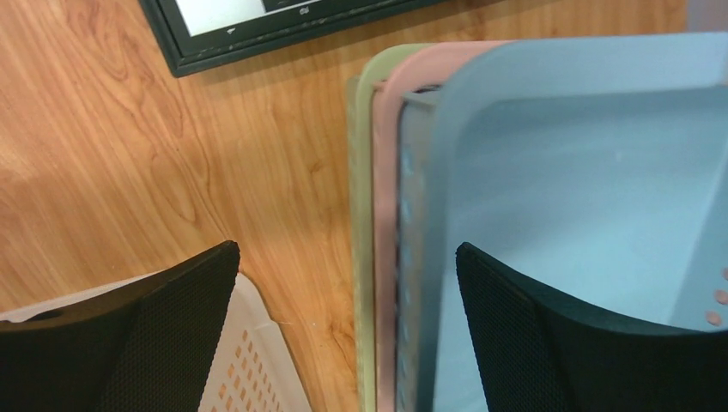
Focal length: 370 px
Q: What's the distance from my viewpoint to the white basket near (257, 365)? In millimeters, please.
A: Depth: 251 millimeters.
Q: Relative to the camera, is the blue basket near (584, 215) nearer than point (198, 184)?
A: Yep.
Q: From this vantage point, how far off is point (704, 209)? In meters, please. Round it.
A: 0.20 meters or so.
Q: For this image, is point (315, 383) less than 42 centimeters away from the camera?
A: Yep.
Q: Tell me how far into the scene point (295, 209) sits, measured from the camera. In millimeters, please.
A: Roughly 234 millimeters.
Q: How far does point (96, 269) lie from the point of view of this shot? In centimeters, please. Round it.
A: 22 centimeters from the camera.
